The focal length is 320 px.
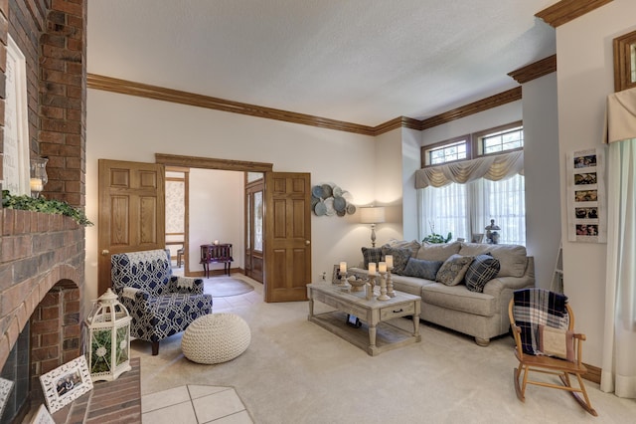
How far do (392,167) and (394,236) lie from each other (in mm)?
1237

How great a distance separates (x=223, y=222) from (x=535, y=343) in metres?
6.88

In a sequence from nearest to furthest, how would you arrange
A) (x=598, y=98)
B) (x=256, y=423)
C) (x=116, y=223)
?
1. (x=256, y=423)
2. (x=598, y=98)
3. (x=116, y=223)

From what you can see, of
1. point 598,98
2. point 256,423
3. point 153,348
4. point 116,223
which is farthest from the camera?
point 116,223

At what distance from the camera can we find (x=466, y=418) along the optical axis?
212 centimetres

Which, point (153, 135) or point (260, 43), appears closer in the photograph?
point (260, 43)

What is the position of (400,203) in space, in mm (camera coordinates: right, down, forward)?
(1449, -148, 5633)

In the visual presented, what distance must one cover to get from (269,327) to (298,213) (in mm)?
2000

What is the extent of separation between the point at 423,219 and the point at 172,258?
6.95m

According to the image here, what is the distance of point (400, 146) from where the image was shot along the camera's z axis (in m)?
5.66

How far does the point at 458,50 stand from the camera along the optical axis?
3439mm

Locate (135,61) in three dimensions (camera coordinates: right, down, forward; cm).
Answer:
(-205, -169, 362)

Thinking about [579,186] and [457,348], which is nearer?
[579,186]

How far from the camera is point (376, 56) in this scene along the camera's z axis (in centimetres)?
355

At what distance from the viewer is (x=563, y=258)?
9.20 feet

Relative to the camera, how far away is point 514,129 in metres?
4.45

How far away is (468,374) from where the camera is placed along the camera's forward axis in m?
2.70

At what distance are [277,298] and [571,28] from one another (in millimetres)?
4685

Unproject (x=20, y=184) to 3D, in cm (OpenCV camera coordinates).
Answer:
(-144, -13, 157)

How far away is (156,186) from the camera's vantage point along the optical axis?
4250 mm

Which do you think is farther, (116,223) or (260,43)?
(116,223)

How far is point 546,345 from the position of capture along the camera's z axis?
241 centimetres

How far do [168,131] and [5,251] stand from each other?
3813mm
